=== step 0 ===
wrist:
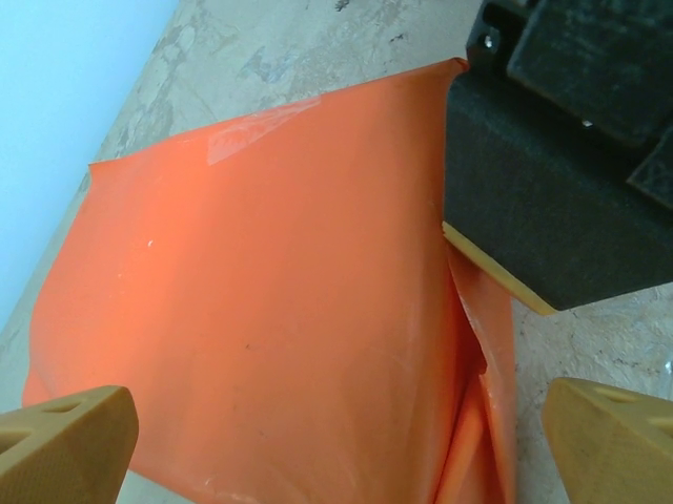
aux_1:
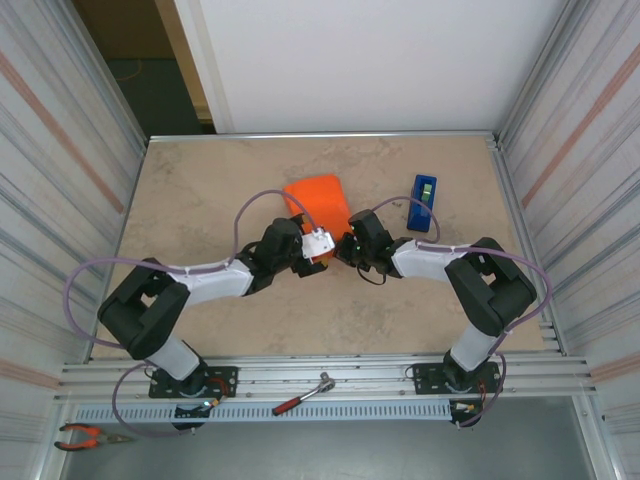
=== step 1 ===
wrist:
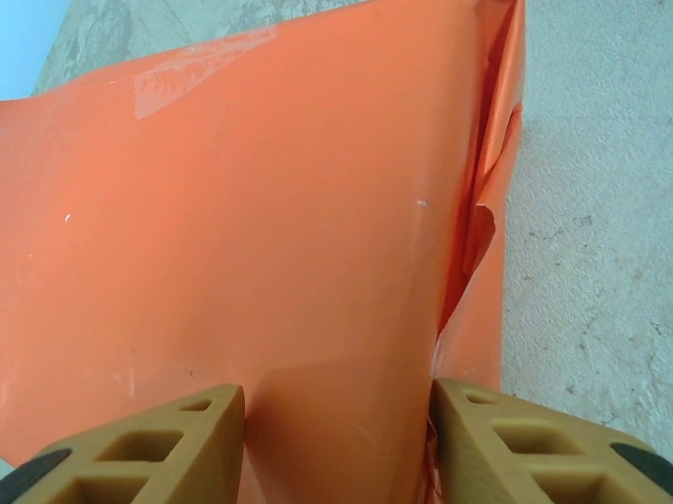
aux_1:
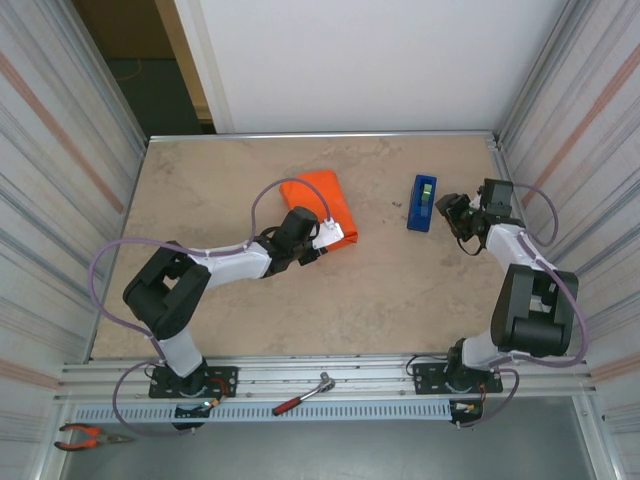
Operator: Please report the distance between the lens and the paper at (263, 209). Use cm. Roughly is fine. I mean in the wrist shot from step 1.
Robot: 10 centimetres
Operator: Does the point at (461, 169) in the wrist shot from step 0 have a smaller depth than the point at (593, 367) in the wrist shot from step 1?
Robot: yes
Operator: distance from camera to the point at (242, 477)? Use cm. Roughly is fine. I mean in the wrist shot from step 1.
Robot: 9 centimetres
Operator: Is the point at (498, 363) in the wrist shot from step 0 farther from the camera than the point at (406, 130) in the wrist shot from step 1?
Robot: yes
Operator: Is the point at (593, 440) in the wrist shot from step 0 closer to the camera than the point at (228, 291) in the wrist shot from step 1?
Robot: yes
